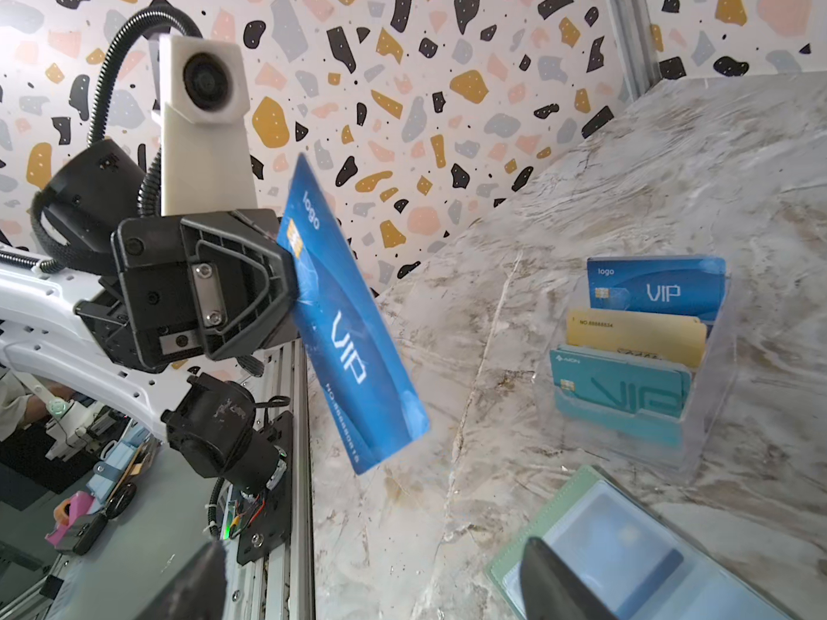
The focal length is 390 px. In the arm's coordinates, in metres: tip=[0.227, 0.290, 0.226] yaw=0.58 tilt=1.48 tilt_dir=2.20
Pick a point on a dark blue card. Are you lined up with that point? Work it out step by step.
Dark blue card: at (628, 566)
Going straight down, the gripper lands: below the picture
Gap right in the picture: about 0.057 m
Gap up in the picture: about 0.072 m
Picture right, in the arm's axes = (cos(yaw), sin(yaw)) = (cos(0.58), sin(0.58)) = (0.836, 0.548)
Picture up, in the arm's axes = (-sin(yaw), cos(yaw)) = (-0.548, 0.836)
Move = gap right * picture right + gap up * picture up = 0.057 * (0.836, 0.548) + 0.072 * (-0.548, 0.836) = (0.008, 0.091) m
New position = tip + move = (0.227, 0.290) + (0.008, 0.091) = (0.235, 0.381) m
Distance to move = sqrt(0.008^2 + 0.091^2) = 0.091 m
Lined up (within 0.02 m)? 0.091 >= 0.02, so no
